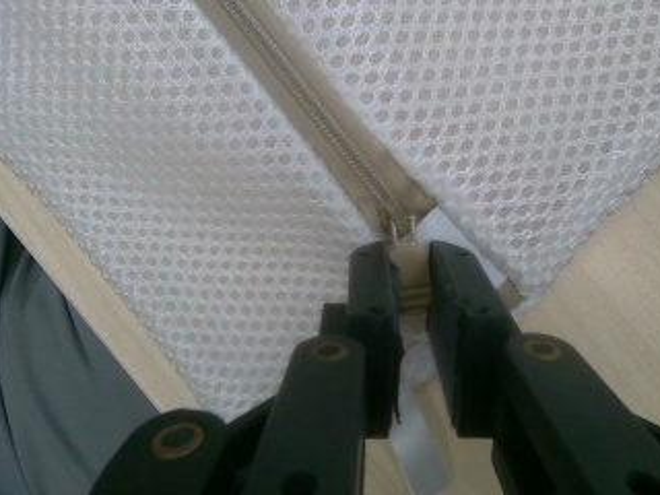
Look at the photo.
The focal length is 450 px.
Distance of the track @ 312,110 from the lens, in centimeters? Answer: 11.0 centimeters.
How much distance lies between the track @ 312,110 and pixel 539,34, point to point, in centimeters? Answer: 6.5 centimeters.
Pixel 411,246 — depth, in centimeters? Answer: 10.1 centimeters.
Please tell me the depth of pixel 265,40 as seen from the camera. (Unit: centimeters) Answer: 12.7 centimeters.
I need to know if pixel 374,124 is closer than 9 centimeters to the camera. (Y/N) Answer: N.
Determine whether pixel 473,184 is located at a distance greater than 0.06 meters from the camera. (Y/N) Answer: Y.
